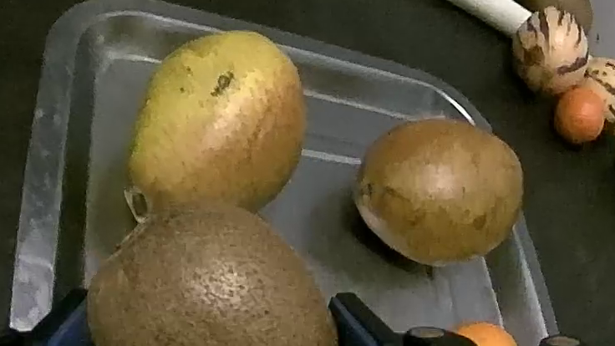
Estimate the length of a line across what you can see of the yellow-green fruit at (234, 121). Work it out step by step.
Physical span ≈ 5.3 cm
Edges: (132, 130), (306, 116)
Span in pixels = sqrt((306 - 132)^2 + (130 - 116)^2) = 175 px
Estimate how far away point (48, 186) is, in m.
0.174
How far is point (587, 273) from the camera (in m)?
0.269
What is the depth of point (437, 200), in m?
0.195
